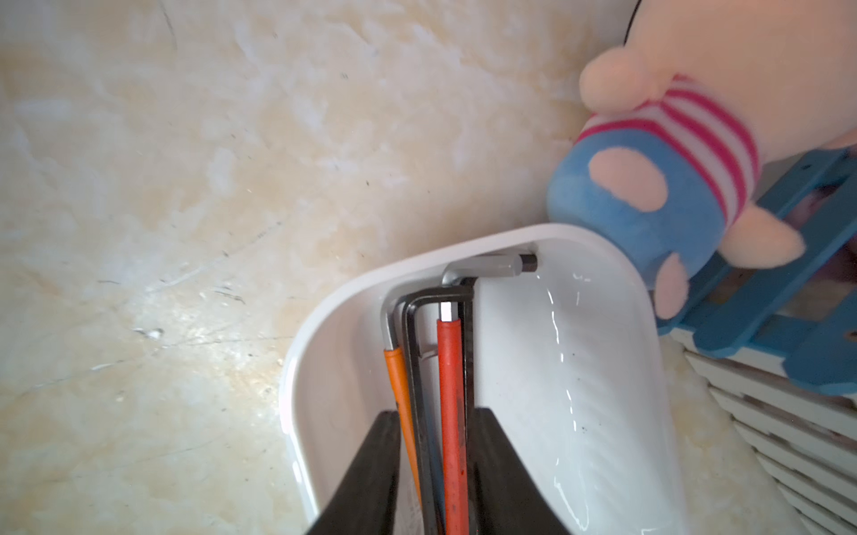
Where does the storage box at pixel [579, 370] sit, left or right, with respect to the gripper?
I'd say right.
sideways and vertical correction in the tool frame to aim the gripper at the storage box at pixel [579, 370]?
Move the gripper 0.089 m right and 0.051 m down.
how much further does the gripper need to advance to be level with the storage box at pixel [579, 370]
0.080 m or so.
